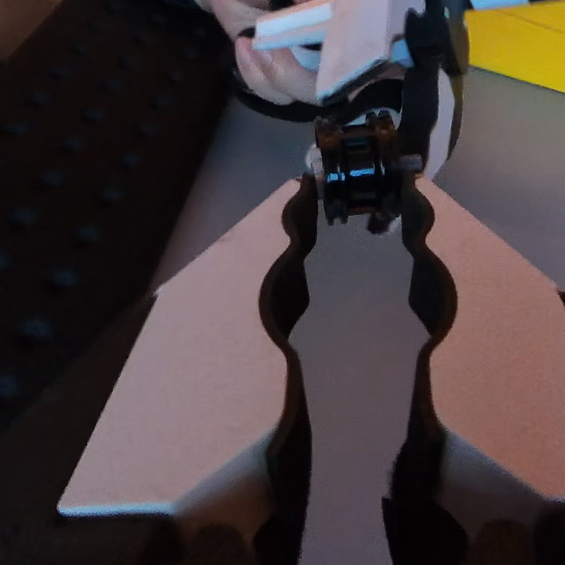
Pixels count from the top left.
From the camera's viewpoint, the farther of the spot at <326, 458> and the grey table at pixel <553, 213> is the grey table at pixel <553, 213>.
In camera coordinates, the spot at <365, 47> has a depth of 15.7 centimetres.
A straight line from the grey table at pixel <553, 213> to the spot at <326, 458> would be 22.0 centimetres long.
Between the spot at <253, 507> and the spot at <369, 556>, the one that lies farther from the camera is the spot at <369, 556>.
